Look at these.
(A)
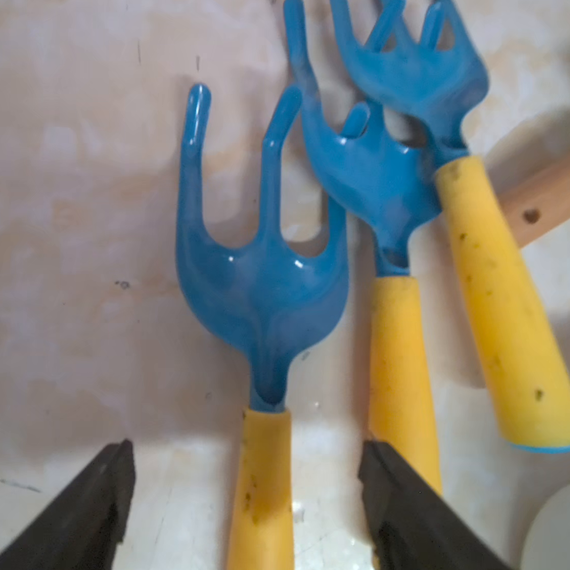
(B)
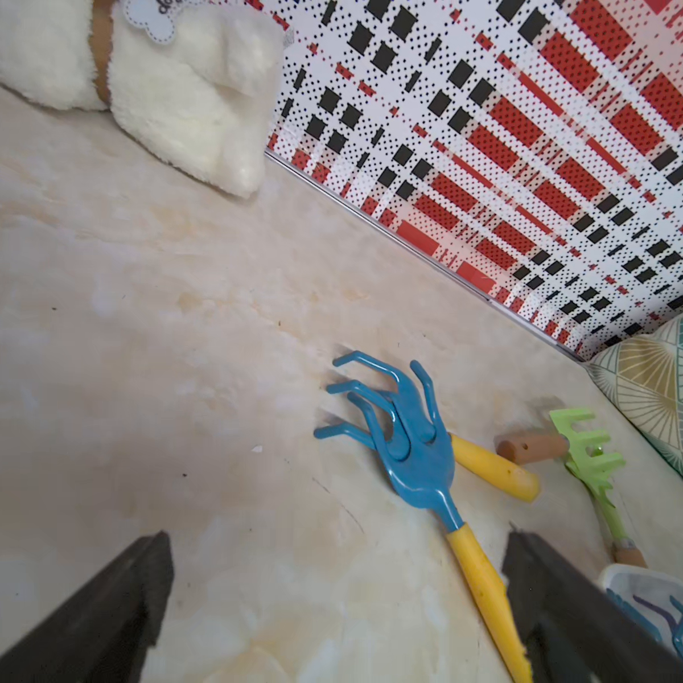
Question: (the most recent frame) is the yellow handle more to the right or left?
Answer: Right

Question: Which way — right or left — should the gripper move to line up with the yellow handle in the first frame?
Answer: Right

